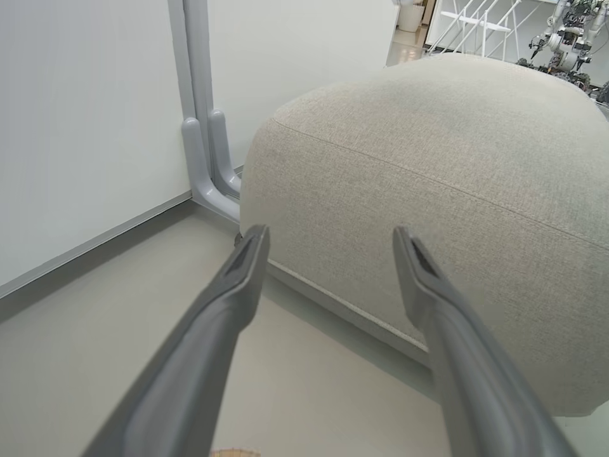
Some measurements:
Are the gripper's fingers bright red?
No, they are grey.
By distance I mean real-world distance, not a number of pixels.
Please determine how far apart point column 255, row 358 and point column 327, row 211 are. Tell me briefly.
Looks like 0.284m.
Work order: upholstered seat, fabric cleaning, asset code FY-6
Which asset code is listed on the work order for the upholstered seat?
FY-6
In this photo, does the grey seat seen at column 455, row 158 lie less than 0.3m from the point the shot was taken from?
no
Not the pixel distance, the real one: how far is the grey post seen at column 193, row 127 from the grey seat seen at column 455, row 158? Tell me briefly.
Around 0.530m.
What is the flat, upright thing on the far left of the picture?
A white panel
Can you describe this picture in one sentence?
A gripper's two fingers reach toward a rounded, fabric-covered piece of furniture on a smooth floor, with white panels on grey frames behind it and machinery in the background.
